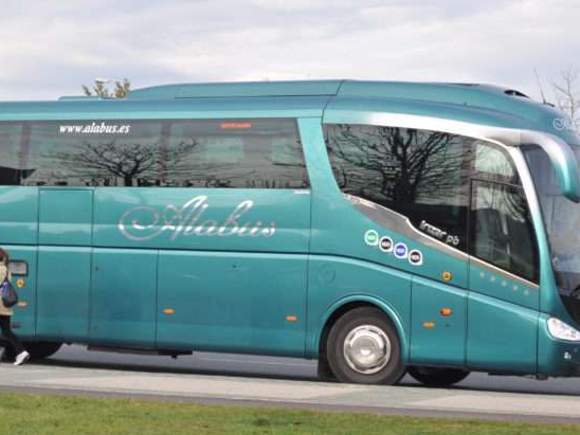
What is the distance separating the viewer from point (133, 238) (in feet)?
62.0

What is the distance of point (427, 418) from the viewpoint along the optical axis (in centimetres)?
1355

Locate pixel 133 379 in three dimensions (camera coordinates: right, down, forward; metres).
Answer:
(-1.77, 1.84, 17.22)

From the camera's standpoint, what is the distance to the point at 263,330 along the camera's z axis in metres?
18.1

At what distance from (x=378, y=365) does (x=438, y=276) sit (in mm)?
1300

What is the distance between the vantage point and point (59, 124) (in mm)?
19735

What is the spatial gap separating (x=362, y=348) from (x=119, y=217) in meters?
3.58

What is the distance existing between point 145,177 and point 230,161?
1.23 metres

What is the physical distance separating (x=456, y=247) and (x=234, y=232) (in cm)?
279

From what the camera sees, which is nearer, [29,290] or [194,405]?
[194,405]

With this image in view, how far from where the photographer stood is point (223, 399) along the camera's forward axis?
596 inches

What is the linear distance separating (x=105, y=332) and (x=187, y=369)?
7.42 feet

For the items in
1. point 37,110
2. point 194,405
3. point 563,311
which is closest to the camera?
point 194,405

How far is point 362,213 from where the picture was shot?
57.6 feet

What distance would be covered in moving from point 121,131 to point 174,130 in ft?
2.58

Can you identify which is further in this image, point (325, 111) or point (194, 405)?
point (325, 111)

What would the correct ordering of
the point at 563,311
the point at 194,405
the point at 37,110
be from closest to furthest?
the point at 194,405
the point at 563,311
the point at 37,110

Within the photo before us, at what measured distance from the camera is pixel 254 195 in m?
18.2

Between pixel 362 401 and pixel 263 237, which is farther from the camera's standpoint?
pixel 263 237

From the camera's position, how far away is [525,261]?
55.2ft

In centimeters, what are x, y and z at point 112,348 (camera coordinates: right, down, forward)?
(-225, 167, 1931)

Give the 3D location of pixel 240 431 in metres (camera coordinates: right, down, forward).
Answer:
(-0.39, 1.67, 11.93)

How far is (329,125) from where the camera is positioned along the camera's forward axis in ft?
59.0
